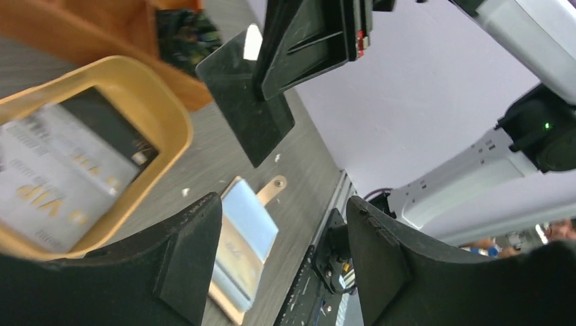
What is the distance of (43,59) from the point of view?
0.246 m

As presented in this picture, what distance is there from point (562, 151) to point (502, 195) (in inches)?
21.21

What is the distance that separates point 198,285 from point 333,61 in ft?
0.603

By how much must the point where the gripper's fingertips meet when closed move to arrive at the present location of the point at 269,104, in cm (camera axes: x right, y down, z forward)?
(-1.1, -6.1, 6.2)

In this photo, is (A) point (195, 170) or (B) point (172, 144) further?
(A) point (195, 170)

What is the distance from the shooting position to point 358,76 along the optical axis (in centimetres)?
72.2

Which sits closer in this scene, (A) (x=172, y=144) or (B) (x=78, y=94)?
(B) (x=78, y=94)

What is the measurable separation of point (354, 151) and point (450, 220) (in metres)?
0.367

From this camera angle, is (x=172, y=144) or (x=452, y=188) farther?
(x=452, y=188)

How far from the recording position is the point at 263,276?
14.66 inches

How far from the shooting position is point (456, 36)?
0.631m

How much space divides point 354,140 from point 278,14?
61.6 centimetres

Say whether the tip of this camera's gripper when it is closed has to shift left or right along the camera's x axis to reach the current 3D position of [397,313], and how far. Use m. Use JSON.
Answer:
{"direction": "right", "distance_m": 0.033}

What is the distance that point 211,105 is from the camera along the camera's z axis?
42.5 centimetres

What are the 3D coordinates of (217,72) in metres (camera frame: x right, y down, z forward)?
(-0.041, -0.054, 0.171)

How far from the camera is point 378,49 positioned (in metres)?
0.687

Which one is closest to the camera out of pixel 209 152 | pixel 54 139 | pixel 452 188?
pixel 54 139

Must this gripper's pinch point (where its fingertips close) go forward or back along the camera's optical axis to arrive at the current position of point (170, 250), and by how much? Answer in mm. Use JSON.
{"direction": "back", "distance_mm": 65}

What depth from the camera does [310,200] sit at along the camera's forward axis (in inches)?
22.78

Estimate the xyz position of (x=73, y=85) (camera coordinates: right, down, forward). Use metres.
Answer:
(-0.183, -0.068, 0.247)

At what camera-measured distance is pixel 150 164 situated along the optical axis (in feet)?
0.942

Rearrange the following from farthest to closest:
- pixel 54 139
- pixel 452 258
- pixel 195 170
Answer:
1. pixel 195 170
2. pixel 54 139
3. pixel 452 258

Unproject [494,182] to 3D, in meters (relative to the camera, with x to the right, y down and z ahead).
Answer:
(0.280, 0.024, 0.395)

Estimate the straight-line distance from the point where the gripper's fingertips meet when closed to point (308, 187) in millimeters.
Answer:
445

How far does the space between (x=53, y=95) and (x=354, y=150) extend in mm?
676

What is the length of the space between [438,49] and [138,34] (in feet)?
2.008

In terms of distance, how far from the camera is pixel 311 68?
0.725 ft
